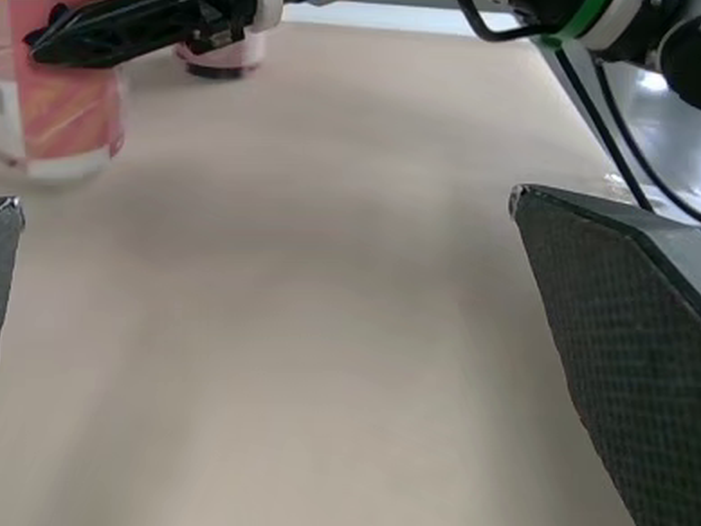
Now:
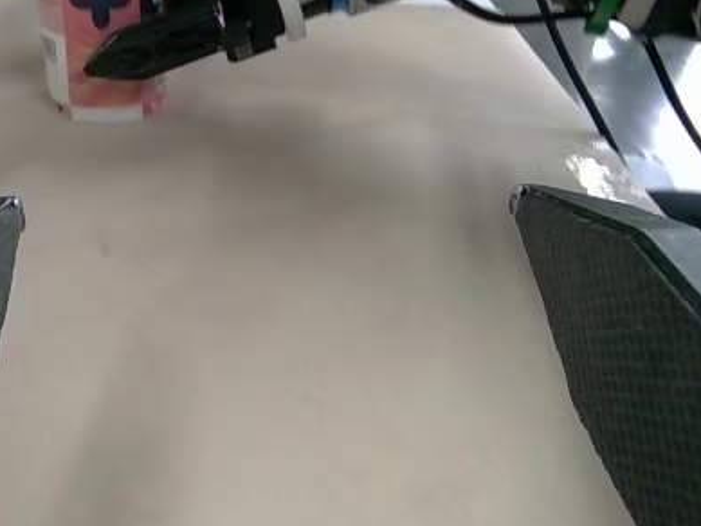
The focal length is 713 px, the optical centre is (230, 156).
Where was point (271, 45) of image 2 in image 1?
moved
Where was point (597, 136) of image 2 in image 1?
[608, 165]
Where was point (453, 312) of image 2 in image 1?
[448, 317]
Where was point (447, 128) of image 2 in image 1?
[465, 152]
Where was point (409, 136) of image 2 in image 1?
[428, 158]
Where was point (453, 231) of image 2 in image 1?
[457, 246]
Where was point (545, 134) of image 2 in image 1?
[558, 161]
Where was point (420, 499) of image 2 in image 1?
[398, 470]
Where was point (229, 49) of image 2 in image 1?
moved
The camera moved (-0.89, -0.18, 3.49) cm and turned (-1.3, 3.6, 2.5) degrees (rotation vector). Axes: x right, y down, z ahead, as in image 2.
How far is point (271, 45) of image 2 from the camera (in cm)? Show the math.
Same point in image 1: it moved, so can't triangulate
Depth ≈ 37.4 cm
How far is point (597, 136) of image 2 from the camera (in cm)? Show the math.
Same point in image 1: (608, 165)
Lens distortion: small
Corrected for the turn = (608, 165) rotated by (1.3, -3.6, -2.5) degrees = (552, 134)
Disparity in x = 552 - 597 = -45 px
Pixels from centre = 552 - 230 = 322 px
Depth = (focal length * move right - pixels from centre * move ahead) / disparity = (713 * (-0.89) - 322 * 3.49) / (-45) = (-634.57 - 1123.78) / (-45) = -1758.35 / (-45) = 39.1 cm
